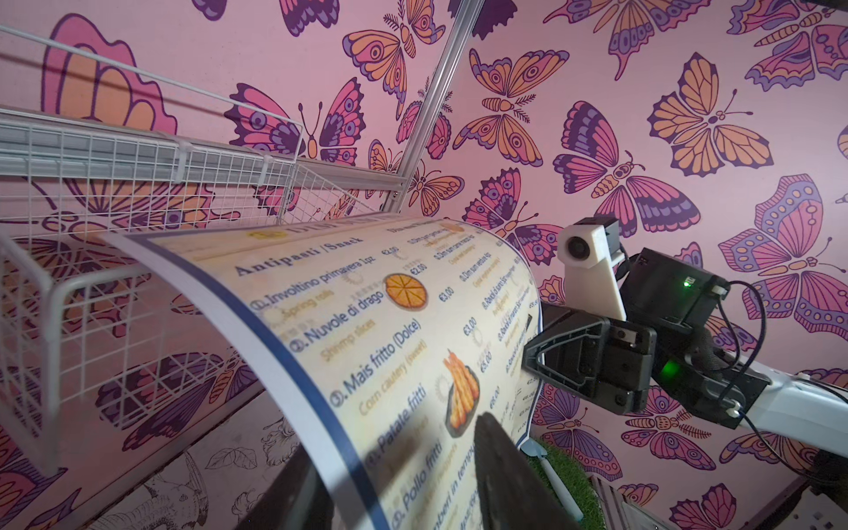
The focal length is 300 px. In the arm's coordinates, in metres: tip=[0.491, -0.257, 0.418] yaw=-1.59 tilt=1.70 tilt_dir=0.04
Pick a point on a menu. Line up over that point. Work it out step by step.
Menu: at (378, 315)
Going straight down, the gripper lands at: (410, 428)
Offset right in the image ≈ -0.020 m
Offset up in the image ≈ 0.021 m
Image right, in the arm's axes = (cos(yaw), sin(yaw)) = (cos(-1.59), sin(-1.59)) = (-0.019, -1.000)
Image up, in the arm's axes = (-sin(yaw), cos(yaw)) = (1.000, -0.019)
Move = offset right × image right + offset up × image up = -0.020 × (-0.019, -1.000) + 0.021 × (1.000, -0.019) = (0.021, 0.020) m
Target = tip + move = (0.491, -0.257) + (0.021, 0.020) = (0.512, -0.237) m
Length of the move = √(0.021² + 0.020²) = 0.029 m
Already lined up (within 0.02 m)? 0.029 ≥ 0.02, so no
